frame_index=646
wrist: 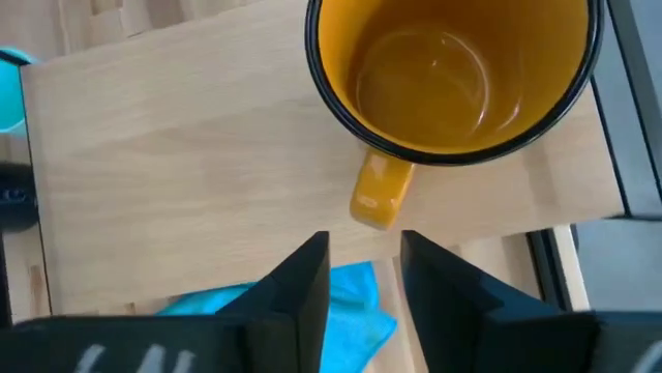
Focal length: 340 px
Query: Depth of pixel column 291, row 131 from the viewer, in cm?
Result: 23.7 cm.
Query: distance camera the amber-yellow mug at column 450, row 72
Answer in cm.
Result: 20.5 cm.
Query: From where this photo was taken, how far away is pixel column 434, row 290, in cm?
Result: 7.8 cm.
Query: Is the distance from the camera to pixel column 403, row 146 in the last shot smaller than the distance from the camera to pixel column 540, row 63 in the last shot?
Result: Yep.
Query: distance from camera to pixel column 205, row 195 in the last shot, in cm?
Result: 24.2 cm.
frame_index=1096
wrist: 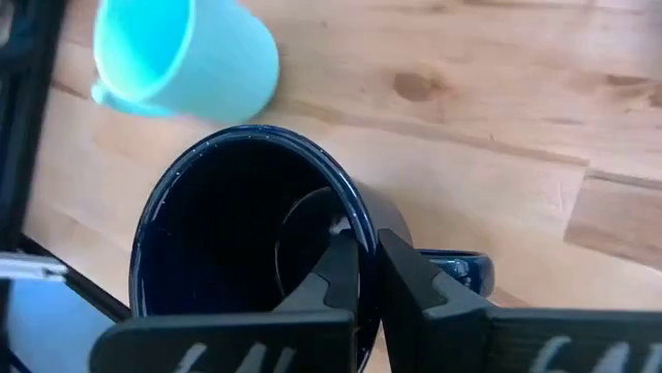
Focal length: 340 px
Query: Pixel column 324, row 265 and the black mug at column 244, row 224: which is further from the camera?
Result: The black mug at column 244, row 224.
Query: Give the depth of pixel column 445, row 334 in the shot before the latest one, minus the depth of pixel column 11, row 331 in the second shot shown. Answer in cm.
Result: -35.4 cm.
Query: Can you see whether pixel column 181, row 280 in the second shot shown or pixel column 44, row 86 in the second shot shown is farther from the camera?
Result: Pixel column 44, row 86 in the second shot shown.
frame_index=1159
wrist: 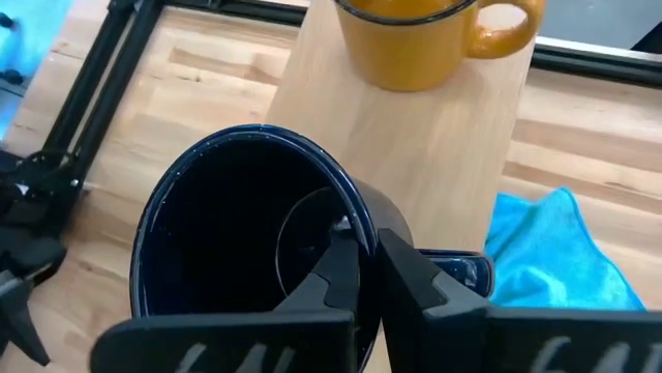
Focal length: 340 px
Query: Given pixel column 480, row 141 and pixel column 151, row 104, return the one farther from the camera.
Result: Pixel column 151, row 104.
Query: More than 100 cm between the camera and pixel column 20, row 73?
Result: Yep.
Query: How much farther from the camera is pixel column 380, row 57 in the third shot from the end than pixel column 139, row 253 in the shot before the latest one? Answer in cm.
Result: 9.2 cm.
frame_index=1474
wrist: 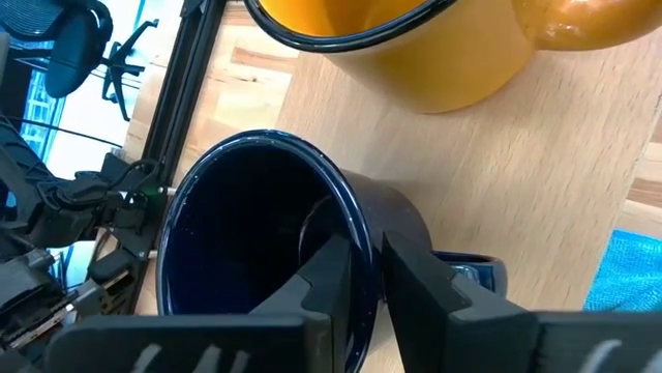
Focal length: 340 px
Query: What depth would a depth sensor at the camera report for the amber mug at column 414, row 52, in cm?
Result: 10.7 cm.
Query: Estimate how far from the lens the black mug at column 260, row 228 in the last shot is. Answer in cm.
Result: 15.8 cm.
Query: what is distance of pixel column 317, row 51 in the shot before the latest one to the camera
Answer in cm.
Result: 30.1 cm.
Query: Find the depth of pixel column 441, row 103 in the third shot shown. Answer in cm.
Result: 27.2 cm.
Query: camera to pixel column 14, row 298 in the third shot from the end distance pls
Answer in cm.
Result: 42.5 cm.
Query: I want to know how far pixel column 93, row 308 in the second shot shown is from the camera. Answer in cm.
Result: 35.0 cm.
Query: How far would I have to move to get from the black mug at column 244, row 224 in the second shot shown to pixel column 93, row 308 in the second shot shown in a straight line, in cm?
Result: 31.0 cm.
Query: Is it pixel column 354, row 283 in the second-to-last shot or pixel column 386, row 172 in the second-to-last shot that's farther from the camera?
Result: Pixel column 386, row 172 in the second-to-last shot.
